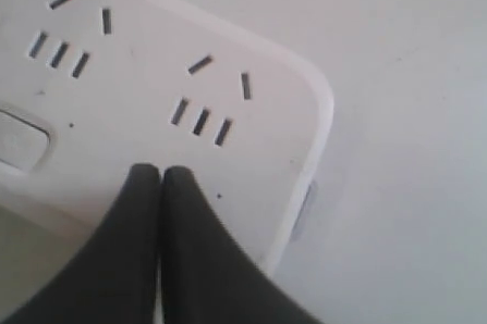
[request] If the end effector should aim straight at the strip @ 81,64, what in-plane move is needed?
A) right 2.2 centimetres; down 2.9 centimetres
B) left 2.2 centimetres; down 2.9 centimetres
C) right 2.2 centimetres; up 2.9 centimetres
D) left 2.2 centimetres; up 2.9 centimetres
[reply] D) left 2.2 centimetres; up 2.9 centimetres
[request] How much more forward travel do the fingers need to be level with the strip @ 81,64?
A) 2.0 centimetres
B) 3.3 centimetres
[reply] B) 3.3 centimetres
